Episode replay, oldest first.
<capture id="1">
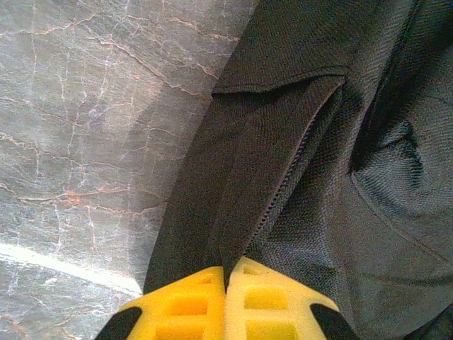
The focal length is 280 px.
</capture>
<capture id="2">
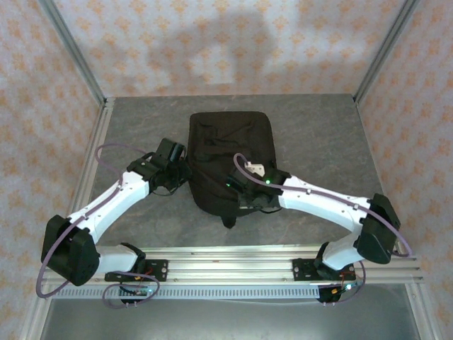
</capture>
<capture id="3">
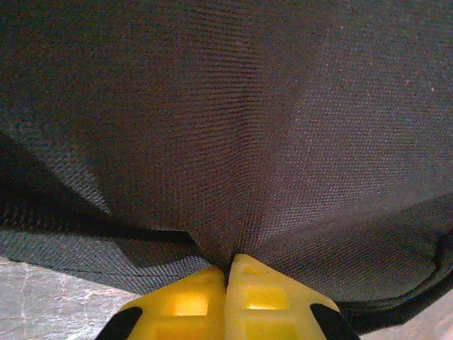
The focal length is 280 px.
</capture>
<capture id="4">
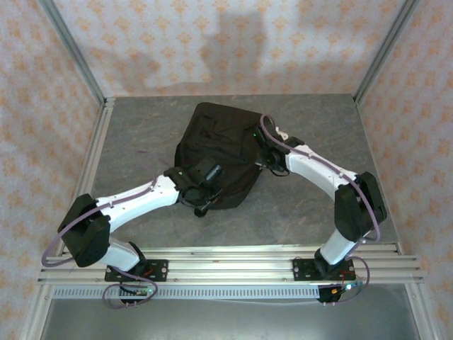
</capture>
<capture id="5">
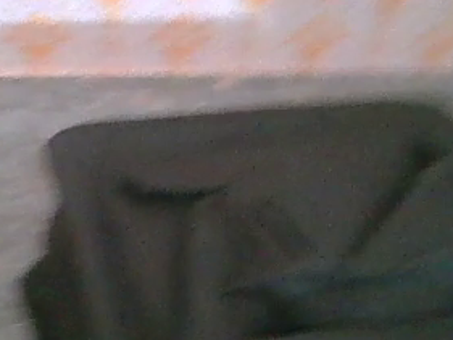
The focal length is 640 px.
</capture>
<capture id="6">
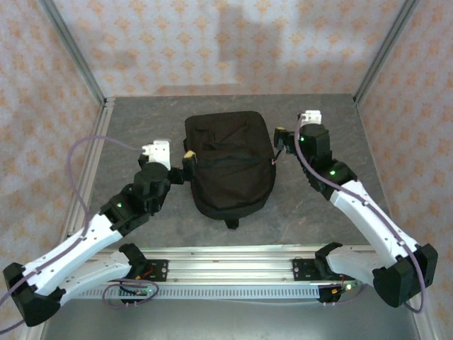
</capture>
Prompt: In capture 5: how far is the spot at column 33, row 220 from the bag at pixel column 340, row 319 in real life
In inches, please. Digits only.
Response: 10.2

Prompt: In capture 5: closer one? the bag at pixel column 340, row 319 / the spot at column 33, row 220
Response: bag at pixel column 340, row 319

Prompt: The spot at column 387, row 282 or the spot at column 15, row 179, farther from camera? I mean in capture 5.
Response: spot at column 15, row 179

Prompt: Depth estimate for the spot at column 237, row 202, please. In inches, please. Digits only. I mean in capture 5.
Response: 13.5

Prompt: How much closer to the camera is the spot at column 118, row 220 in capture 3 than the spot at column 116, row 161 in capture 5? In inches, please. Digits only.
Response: 9.7

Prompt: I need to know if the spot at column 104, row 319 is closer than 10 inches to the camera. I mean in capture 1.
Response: yes

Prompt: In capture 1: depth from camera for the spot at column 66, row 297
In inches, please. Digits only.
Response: 7.3

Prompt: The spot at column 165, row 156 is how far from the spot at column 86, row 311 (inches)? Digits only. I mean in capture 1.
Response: 4.8

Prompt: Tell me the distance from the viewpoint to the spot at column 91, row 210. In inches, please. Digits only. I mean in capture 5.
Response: 13.0

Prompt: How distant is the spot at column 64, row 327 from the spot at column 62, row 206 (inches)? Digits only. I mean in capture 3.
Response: 4.6

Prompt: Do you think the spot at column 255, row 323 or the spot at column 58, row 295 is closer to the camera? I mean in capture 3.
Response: spot at column 255, row 323

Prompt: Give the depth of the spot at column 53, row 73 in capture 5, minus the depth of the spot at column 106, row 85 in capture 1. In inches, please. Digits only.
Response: 17.7

